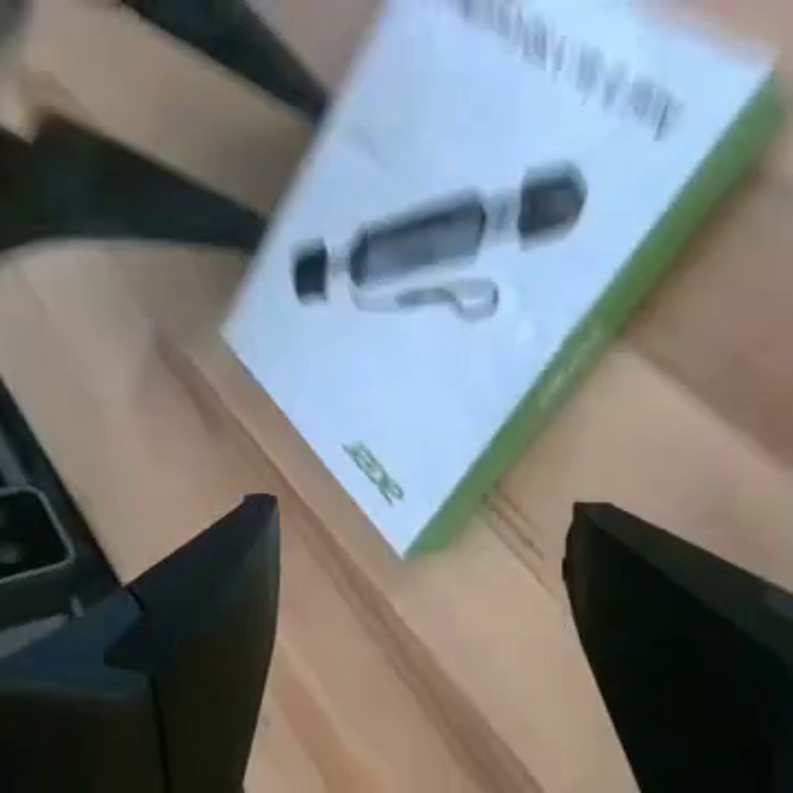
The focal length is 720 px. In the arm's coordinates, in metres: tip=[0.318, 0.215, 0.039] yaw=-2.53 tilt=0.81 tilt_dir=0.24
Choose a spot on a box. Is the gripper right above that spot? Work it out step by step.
Box: pixel (549, 124)
Spot straight below the gripper: (597, 474)
Error right in the picture ≈ -0.009 m
Error up in the picture ≈ 0.070 m
Picture right, in the arm's axes = (cos(yaw), sin(yaw)) = (cos(-2.53), sin(-2.53)) = (-0.819, -0.574)
Picture up, in the arm's axes = (-sin(yaw), cos(yaw)) = (0.574, -0.819)
Move = error right · picture right + error up · picture up = -0.009 · (-0.819, -0.574) + 0.070 · (0.574, -0.819) = (0.048, -0.052) m
New position = tip + move = (0.318, 0.215) + (0.048, -0.052) = (0.366, 0.163) m
Length of the move = √(0.048² + (-0.052)²) = 0.071 m
Lined up (within 0.02 m)? 0.071 ≥ 0.02, so no
